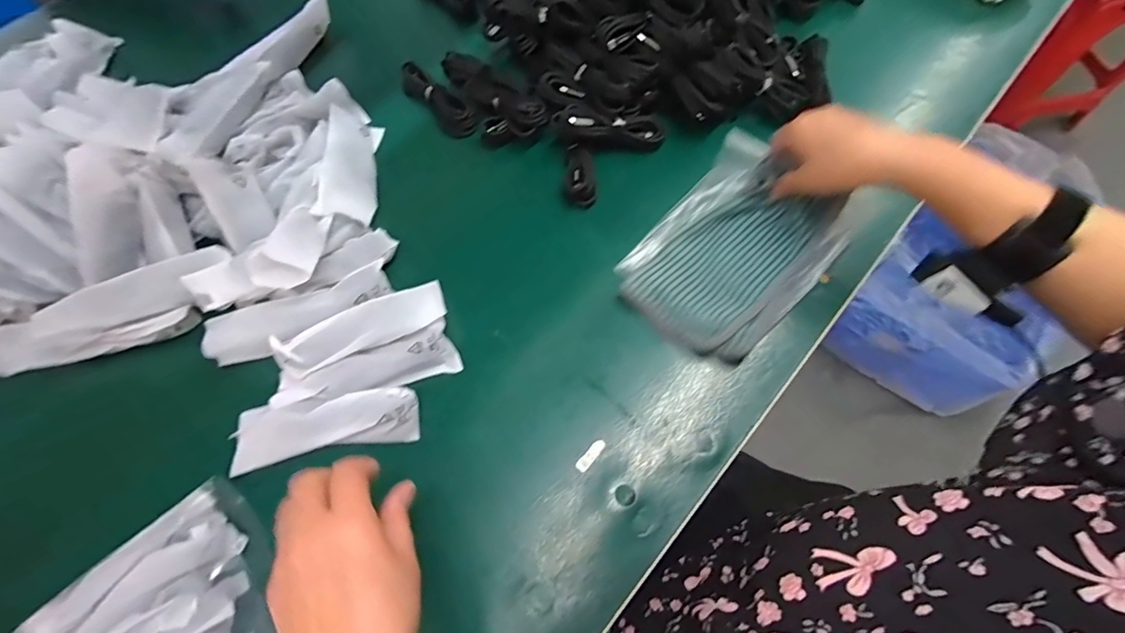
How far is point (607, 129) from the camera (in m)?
0.488
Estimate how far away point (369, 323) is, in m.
0.415
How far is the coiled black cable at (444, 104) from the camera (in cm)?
54.6
